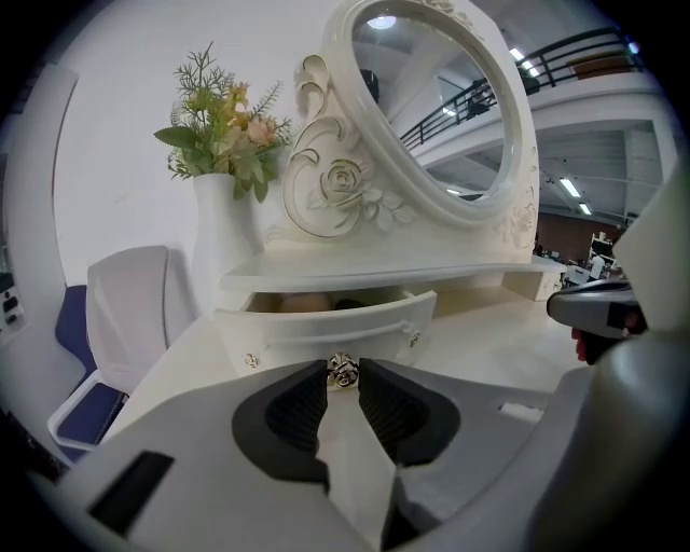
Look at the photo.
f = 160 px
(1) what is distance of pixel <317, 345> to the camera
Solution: Roughly 0.107 m
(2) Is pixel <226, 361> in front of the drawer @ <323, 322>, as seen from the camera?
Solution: Nope
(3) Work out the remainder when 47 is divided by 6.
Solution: 5
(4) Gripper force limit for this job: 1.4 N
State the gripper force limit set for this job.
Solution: 1.4 N
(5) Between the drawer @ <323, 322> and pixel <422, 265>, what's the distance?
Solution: Roughly 0.109 m
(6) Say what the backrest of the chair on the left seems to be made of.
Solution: It seems to be made of a light grey mesh fabric.
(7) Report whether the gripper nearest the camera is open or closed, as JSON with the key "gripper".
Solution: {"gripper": "open"}
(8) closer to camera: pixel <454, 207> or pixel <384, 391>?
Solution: Pixel <384, 391>
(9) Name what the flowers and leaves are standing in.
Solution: A white vase
